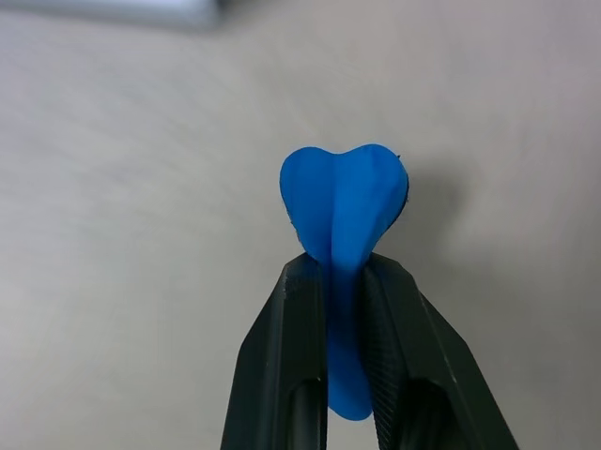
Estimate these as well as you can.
Question: What is the distance between the camera and the spot at pixel (291, 114)? No need to be exact. Reply in plain English.
Answer: 154 mm, roughly.

Question: What is the distance between the camera and the spot at pixel (487, 395)? No need to be exact. Reply in plain English.
Answer: 60 mm, roughly.

Question: What is the distance between the camera and the spot at pixel (230, 157)? No need to be exact. Reply in plain English.
Answer: 154 mm, roughly.

Question: What is the distance between the camera and the spot at pixel (402, 319)? No need to be exact. Reply in plain English.
Answer: 66 mm, roughly.

Question: What is the distance between the camera and the spot at pixel (454, 343)? No need to be exact. Reply in plain English.
Answer: 66 mm, roughly.

Question: What is the distance between the camera and the spot at pixel (351, 406)? No need to be exact. Reply in plain English.
Answer: 88 mm, roughly.

Question: Distance of the spot at pixel (307, 130) from the lens? No need to be exact. Reply in plain English.
Answer: I'd estimate 152 mm.

